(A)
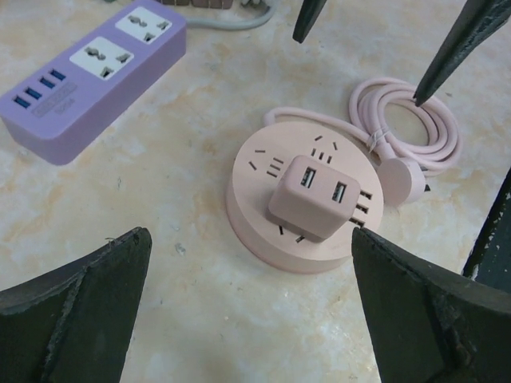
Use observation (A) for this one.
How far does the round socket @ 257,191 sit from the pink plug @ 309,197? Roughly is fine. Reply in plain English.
Straight-line distance, the pink plug @ 309,197 to the round socket @ 257,191: 5 centimetres.

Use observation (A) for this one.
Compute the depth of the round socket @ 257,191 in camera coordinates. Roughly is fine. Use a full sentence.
By my estimate, the round socket @ 257,191 is 23 centimetres from the camera.

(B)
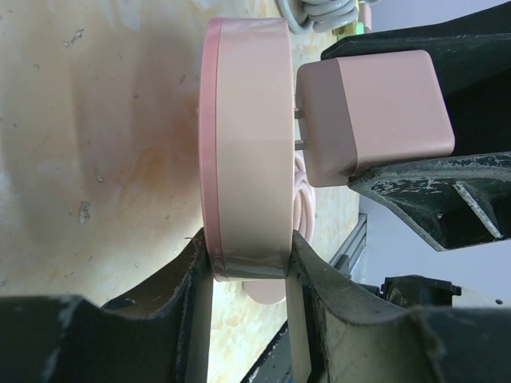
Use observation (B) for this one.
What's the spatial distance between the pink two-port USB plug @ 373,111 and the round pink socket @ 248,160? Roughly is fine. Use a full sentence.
The estimated distance from the round pink socket @ 248,160 to the pink two-port USB plug @ 373,111 is 4 centimetres.

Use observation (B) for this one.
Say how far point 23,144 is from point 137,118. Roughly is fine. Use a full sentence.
The vector from point 23,144 to point 137,118 has a length of 5 centimetres.

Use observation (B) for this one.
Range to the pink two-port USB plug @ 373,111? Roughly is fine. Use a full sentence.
The pink two-port USB plug @ 373,111 lies at roughly 11 centimetres from the camera.

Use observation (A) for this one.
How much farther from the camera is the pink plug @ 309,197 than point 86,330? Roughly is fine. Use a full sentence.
Relative to the camera, the pink plug @ 309,197 is deeper than point 86,330 by 9 centimetres.

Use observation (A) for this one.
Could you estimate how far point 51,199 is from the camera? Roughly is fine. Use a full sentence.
The range from the camera to point 51,199 is 22 centimetres.

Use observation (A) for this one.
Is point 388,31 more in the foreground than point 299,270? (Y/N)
N

